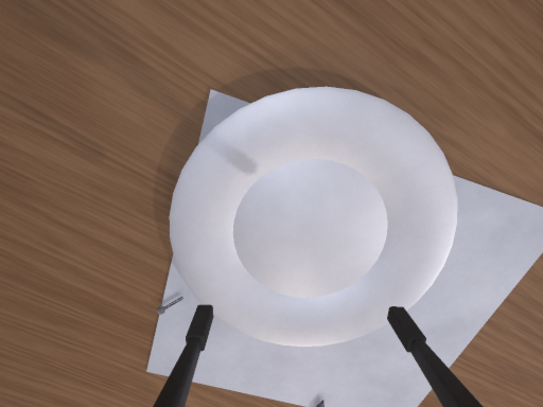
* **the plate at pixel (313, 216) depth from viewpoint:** 7.7 in.
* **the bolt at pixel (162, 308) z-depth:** 8.9 in.
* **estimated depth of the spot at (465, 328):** 9.5 in.
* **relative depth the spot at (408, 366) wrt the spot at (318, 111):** 3.9 in.
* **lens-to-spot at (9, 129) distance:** 7.1 in.
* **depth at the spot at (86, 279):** 8.8 in.
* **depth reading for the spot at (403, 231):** 7.7 in.
